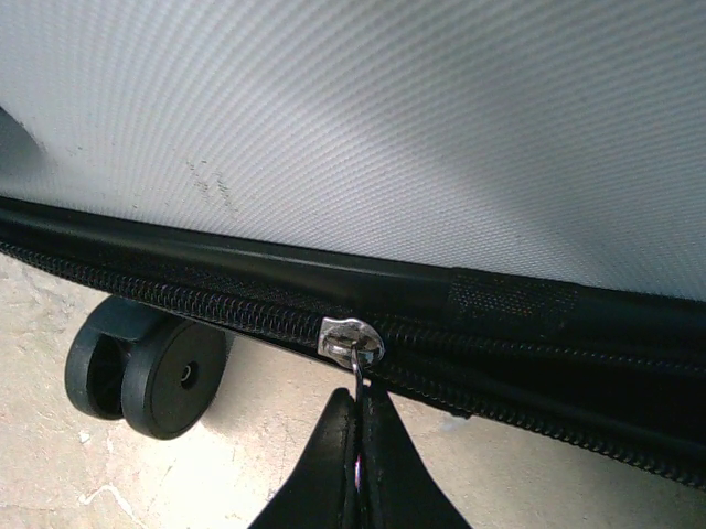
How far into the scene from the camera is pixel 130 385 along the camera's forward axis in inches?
6.60

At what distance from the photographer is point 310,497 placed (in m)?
0.055

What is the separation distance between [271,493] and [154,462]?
0.062 meters

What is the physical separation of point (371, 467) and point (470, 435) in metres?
0.145

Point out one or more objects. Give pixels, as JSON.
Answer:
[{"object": "black zip track", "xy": [519, 353]}]

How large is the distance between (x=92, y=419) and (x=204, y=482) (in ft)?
0.238

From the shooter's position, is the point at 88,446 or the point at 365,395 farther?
the point at 88,446

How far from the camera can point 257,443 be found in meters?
0.204

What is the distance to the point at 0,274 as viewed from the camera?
0.873 ft

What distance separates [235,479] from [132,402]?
2.56 inches

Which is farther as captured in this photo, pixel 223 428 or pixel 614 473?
pixel 223 428

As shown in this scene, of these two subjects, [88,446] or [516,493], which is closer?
[516,493]

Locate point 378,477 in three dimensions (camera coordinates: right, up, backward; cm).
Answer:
(0.3, -2.9, -5.8)

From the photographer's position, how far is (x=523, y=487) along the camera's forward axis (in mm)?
179

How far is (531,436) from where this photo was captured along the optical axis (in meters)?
0.186

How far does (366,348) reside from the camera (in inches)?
3.75

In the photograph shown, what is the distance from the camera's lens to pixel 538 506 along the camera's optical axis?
0.577 feet

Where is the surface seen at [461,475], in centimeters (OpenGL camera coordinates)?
(4.7, -9.2, -18.5)
